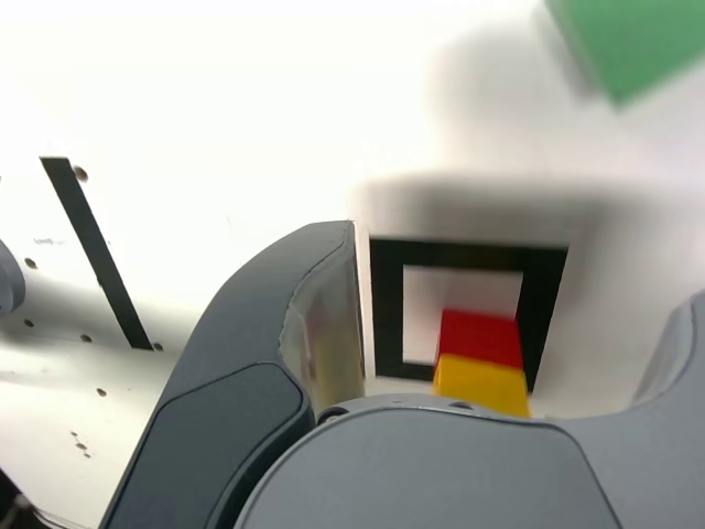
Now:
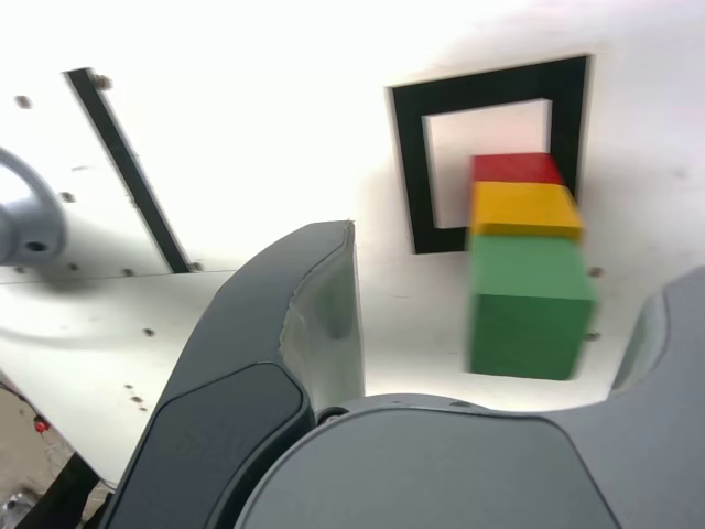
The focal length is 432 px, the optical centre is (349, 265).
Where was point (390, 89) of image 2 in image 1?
[369, 238]
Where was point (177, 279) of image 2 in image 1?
[135, 353]
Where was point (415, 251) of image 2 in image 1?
[377, 374]
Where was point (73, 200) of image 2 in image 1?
[35, 266]
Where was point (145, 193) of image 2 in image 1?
[111, 276]
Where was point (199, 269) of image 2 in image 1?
[158, 348]
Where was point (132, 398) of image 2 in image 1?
[77, 444]
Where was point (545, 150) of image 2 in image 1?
[512, 318]
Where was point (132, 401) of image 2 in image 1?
[77, 447]
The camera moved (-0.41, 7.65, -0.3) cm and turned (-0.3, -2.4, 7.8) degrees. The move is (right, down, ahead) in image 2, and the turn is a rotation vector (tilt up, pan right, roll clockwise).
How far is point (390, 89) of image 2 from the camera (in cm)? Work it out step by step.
Same point in image 1: (369, 238)
Lens distortion: small
With the camera's turn undone = (369, 238) rotated by (0.3, 2.4, -7.8) degrees = (383, 232)
Disparity in y = 232 - 89 = 143 px
Pixels from centre = 232 - 265 = -33 px
Depth = (focal length · move down - pixels from centre · move ahead) / disparity = (432 · 7.65 - (-33) · (-0.3)) / 143 = (3304.8 - 9.9) / 143 = 3294.9 / 143 = 23.0 cm
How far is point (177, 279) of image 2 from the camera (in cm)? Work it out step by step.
Same point in image 1: (135, 353)
Lens distortion: small
With the camera's turn undone = (135, 353) rotated by (0.3, 2.4, -7.8) degrees = (171, 375)
Disparity in y = 375 - 279 = 96 px
Pixels from centre = 375 - 265 = 110 px
Depth = (focal length · move down - pixels from centre · move ahead) / disparity = (432 · 7.65 - 110 · (-0.3)) / 96 = (3304.8 - (-33)) / 96 = 3337.8 / 96 = 34.8 cm
